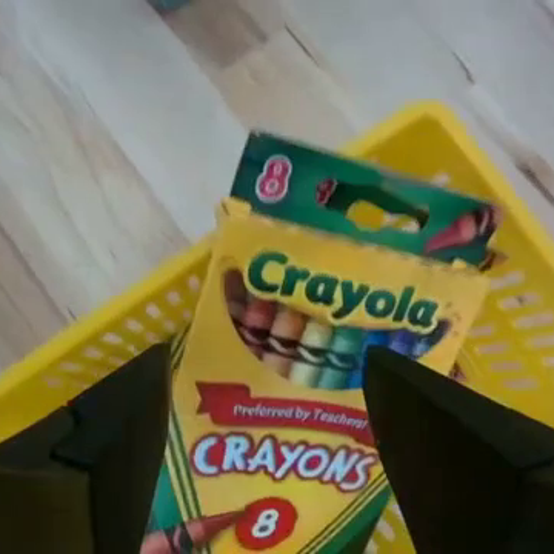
**Question:** Tell me if the yellow bin at <553, 360> is on the right or left side of the gripper as shown in the photo.
**Answer:** right

**Question:** Which horizontal direction does the crayon box at <323, 287> take toward the yellow bin at <553, 360> in this image, right or left?
**Answer:** right

**Question:** With this view, which vertical direction should the gripper go to line up with the crayon box at <323, 287>?
**Answer:** up

